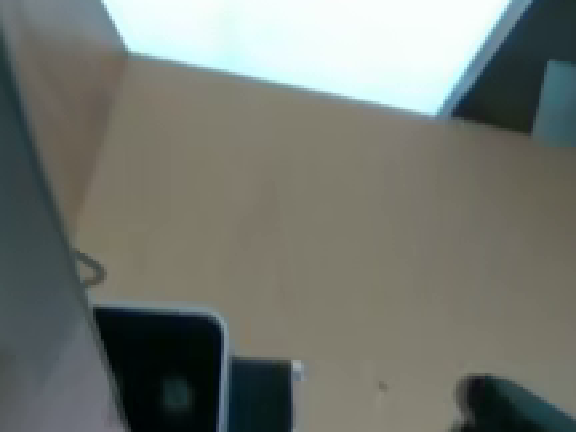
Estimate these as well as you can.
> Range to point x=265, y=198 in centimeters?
97.8 cm.
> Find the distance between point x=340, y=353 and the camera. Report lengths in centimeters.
94.5 cm.
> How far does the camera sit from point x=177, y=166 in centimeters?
99.0 cm.
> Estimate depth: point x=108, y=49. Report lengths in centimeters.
92.8 cm.
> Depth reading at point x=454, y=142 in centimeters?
97.3 cm.
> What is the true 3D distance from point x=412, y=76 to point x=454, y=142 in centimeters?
11.5 cm.
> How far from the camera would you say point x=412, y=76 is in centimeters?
88.9 cm.
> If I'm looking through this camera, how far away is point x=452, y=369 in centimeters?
93.4 cm.
